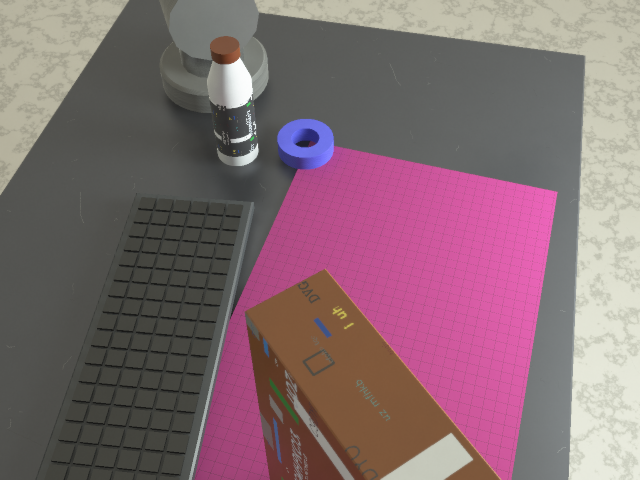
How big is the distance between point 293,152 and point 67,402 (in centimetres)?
36.4

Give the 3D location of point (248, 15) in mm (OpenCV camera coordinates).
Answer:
(-80, -250, 885)

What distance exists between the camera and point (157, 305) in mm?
767

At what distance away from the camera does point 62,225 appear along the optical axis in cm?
85.8

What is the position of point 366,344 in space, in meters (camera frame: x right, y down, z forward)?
(0.025, 0.057, 0.430)

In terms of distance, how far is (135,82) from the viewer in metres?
1.007

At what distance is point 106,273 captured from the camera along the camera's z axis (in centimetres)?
81.6

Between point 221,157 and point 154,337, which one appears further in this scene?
point 221,157

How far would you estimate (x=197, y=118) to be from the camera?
96.3cm

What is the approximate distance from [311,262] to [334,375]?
40.4 cm

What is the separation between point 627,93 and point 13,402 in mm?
2008

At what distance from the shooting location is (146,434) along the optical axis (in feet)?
2.249

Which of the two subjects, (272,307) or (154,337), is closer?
(272,307)

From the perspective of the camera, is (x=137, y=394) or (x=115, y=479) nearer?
(x=115, y=479)

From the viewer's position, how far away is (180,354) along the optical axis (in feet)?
2.410

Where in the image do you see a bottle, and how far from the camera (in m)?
[232, 104], 0.840 m

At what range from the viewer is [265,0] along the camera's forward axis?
2573mm

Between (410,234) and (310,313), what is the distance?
0.414 m
